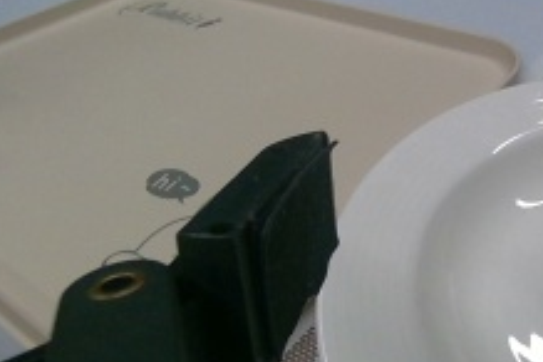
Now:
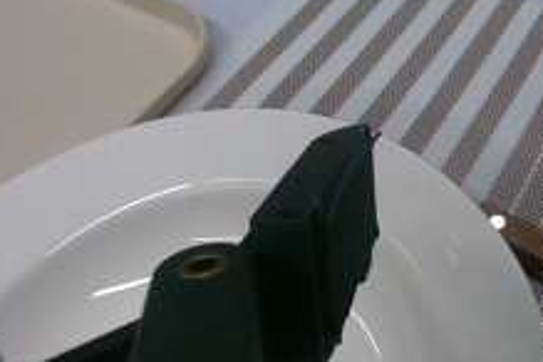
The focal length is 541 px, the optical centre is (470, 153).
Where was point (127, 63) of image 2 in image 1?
[452, 78]
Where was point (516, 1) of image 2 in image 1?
out of view
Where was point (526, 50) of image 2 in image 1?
out of view
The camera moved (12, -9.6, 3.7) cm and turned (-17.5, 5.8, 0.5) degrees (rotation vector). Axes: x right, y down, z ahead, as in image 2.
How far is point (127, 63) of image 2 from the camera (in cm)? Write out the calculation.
Match in image 1: (452, 78)
Lens distortion: small
Corrected for the turn = (452, 78) rotated by (17.5, -5.8, -0.5) degrees = (390, -105)
Disparity in x = 390 - 127 = 263 px
Pixels from centre = 390 - 470 = -80 px
Depth = (focal length × move right - pixels from centre × move ahead) / disparity = (541 × 12 - (-80) × 3.7) / 263 = (6492 - (-296)) / 263 = 6788 / 263 = 25.8 cm
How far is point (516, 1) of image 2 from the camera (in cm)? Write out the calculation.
Match in image 1: out of view, so can't triangulate
Depth by eye ≈ 28.5 cm
